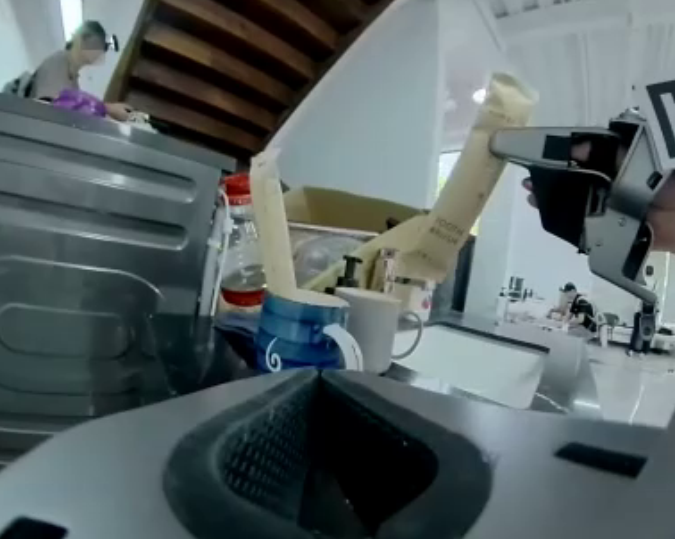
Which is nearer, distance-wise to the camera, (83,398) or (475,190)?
(475,190)

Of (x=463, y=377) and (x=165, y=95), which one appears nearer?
(x=463, y=377)

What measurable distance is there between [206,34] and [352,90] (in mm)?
1043

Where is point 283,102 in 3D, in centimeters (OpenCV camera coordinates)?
(-40.3, -127.1, 179.0)

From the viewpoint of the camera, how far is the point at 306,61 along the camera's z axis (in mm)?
1596

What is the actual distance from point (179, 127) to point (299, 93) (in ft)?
3.23

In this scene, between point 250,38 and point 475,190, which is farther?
point 250,38

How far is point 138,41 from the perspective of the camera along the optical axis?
1.04 m

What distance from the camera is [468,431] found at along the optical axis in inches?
2.35

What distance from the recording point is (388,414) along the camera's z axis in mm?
75

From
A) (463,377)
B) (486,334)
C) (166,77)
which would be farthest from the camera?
(166,77)

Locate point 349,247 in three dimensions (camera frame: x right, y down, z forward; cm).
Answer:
(3.5, -6.6, 80.5)

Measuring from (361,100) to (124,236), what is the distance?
1.65 metres

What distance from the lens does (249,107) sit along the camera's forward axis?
1.81 m

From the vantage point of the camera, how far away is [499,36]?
1369 millimetres

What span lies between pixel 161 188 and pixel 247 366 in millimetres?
363

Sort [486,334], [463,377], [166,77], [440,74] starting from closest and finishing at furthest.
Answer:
1. [463,377]
2. [486,334]
3. [440,74]
4. [166,77]

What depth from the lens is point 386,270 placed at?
635 millimetres

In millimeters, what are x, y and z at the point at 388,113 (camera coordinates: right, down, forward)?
(311, -902, 1406)

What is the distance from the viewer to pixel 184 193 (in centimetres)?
44.7

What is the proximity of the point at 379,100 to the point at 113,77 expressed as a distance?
2013mm

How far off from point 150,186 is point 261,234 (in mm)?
357

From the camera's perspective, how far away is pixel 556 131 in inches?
6.26
